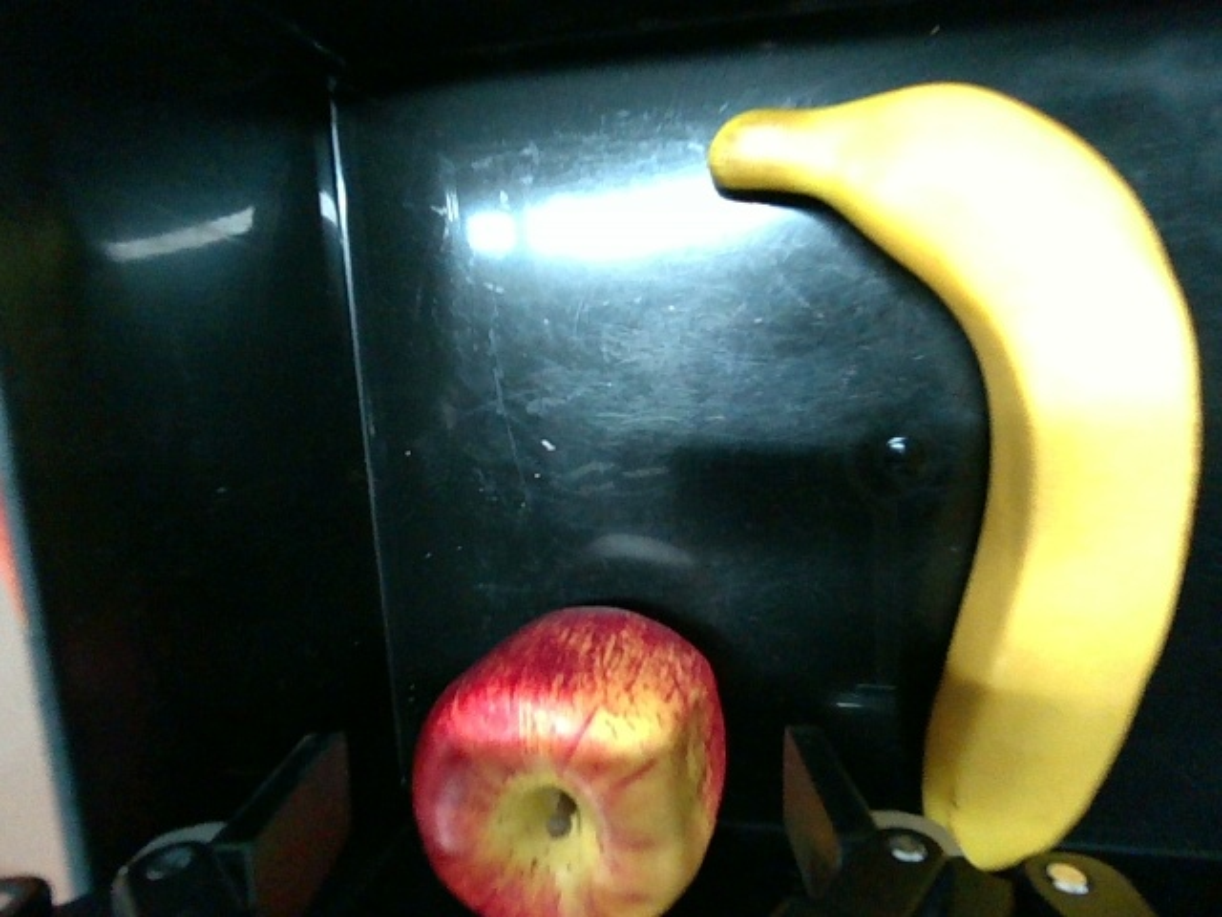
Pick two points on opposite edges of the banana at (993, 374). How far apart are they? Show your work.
True size ≈ 15.1 cm
Endpoints: (898, 90), (1119, 747)
Size in the image = √((1119 - 898)² + (747 - 90)²) = 693 px
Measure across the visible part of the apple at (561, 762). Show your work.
True size ≈ 7.1 cm
Endpoints: (415, 762), (724, 762)
Size in the image = 724 - 415 = 309 px
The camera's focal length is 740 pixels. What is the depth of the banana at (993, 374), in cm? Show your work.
Distance = focal length · true size / size in the image = 740 · 15.1 / 693 = 16.1 cm
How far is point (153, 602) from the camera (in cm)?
14.4
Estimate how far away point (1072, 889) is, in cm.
9.3
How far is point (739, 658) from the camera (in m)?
0.207
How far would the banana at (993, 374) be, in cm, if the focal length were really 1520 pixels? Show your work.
Distance = focal length · true size / size in the image = 1520 · 15.1 / 693 = 33.1 cm
